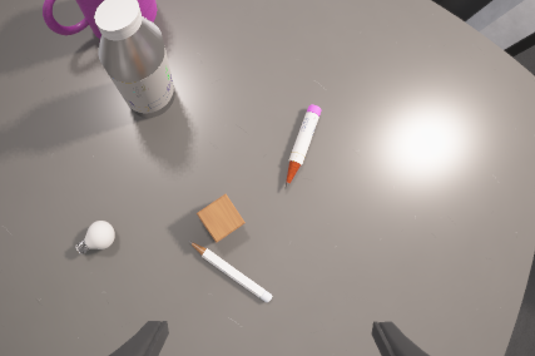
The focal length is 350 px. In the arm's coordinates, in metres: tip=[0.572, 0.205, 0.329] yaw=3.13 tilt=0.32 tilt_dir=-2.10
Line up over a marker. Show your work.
Marker: pixel (302, 142)
Where the gripper would land: (232, 264)
Gap right in the picture ≈ 0.067 m
Gap up in the picture ≈ 0.121 m
Picture right, in the arm's axes = (cos(yaw), sin(yaw)) = (cos(3.13), sin(3.13)) = (-1.000, 0.012)
Picture up, in the arm's axes = (-sin(yaw), cos(yaw)) = (-0.012, -1.000)
Move = gap right · picture right + gap up · picture up = 0.067 · (-1.000, 0.012) + 0.121 · (-0.012, -1.000) = (-0.068, -0.120) m
Goal = tip + move = (0.572, 0.205) + (-0.068, -0.120) = (0.504, 0.085) m
Length of the move = √((-0.068)² + (-0.120)²) = 0.138 m
Already lined up (within 0.02 m)? 0.138 ≥ 0.02, so no
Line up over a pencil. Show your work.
Pencil: pixel (232, 272)
Where the gripper would land: (232, 264)
Gap right in the picture ≈ -0.001 m
Gap up in the picture ≈ -0.007 m
Picture right, in the arm's axes = (cos(yaw), sin(yaw)) = (cos(3.13), sin(3.13)) = (-1.000, 0.012)
Picture up, in the arm's axes = (-sin(yaw), cos(yaw)) = (-0.012, -1.000)
Move = gap right · picture right + gap up · picture up = -0.001 · (-1.000, 0.012) + (-0.007) · (-0.012, -1.000) = (0.001, 0.007) m
Goal = tip + move = (0.572, 0.205) + (0.001, 0.007) = (0.573, 0.212) m
Length of the move = √(0.001² + 0.007²) = 0.007 m
Already lined up (within 0.02 m)? 0.007 < 0.02, so yes
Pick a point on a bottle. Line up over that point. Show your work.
Bottle: pixel (134, 57)
Where the gripper would land: (232, 264)
Gap right in the picture ≈ -0.079 m
Gap up in the picture ≈ 0.154 m
Picture right, in the arm's axes = (cos(yaw), sin(yaw)) = (cos(3.13), sin(3.13)) = (-1.000, 0.012)
Picture up, in the arm's axes = (-sin(yaw), cos(yaw)) = (-0.012, -1.000)
Move = gap right · picture right + gap up · picture up = -0.079 · (-1.000, 0.012) + 0.154 · (-0.012, -1.000) = (0.077, -0.155) m
Goal = tip + move = (0.572, 0.205) + (0.077, -0.155) = (0.649, 0.050) m
Length of the move = √(0.077² + (-0.155)²) = 0.173 m
Already lined up (within 0.02 m)? 0.173 ≥ 0.02, so no
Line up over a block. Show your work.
Block: pixel (221, 218)
Where the gripper would land: (232, 264)
Gap right in the picture ≈ -0.013 m
Gap up in the picture ≈ 0.044 m
Picture right, in the arm's axes = (cos(yaw), sin(yaw)) = (cos(3.13), sin(3.13)) = (-1.000, 0.012)
Picture up, in the arm's axes = (-sin(yaw), cos(yaw)) = (-0.012, -1.000)
Move = gap right · picture right + gap up · picture up = -0.013 · (-1.000, 0.012) + 0.044 · (-0.012, -1.000) = (0.012, -0.044) m
Goal = tip + move = (0.572, 0.205) + (0.012, -0.044) = (0.584, 0.161) m
Length of the move = √(0.012² + (-0.044)²) = 0.046 m
Already lined up (within 0.02 m)? 0.046 ≥ 0.02, so no
